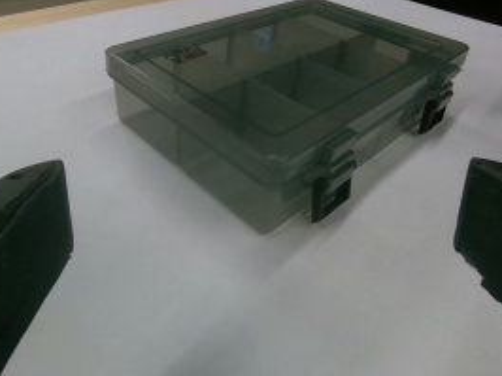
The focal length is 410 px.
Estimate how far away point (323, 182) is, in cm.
18.4
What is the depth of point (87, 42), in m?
0.350
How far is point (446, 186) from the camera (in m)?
0.230
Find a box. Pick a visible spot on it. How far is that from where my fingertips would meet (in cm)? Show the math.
Where the fingertips would meet: pixel (255, 176), depth ≈ 11.4 cm
Box: pixel (272, 93), depth ≈ 20.9 cm
Ahead = object depth - fingertip depth = 20.9 - 11.4 = 9.5 cm
Right of the fingertips ≈ 1.7 cm
Down from the fingertips ≈ -3.6 cm
Straight-line distance = sqrt(ahead^2 + right^2 + down^2) = sqrt(9.5^2 + 1.7^2 + (-3.6)^2) = 10.3 cm
